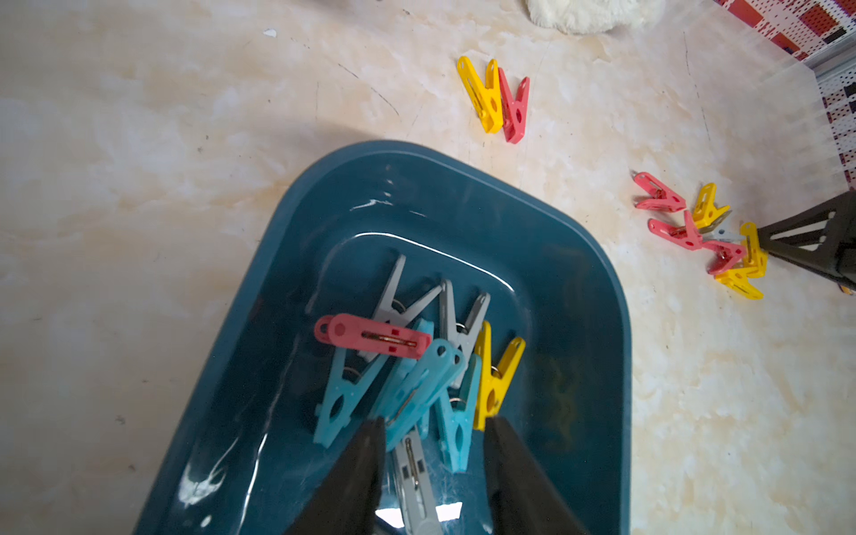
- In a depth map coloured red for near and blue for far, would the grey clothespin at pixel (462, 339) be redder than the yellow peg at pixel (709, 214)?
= yes
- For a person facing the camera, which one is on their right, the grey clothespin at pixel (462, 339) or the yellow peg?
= the grey clothespin
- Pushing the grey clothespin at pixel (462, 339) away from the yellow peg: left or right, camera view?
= left
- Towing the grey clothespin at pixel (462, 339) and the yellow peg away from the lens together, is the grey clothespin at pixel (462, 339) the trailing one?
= yes
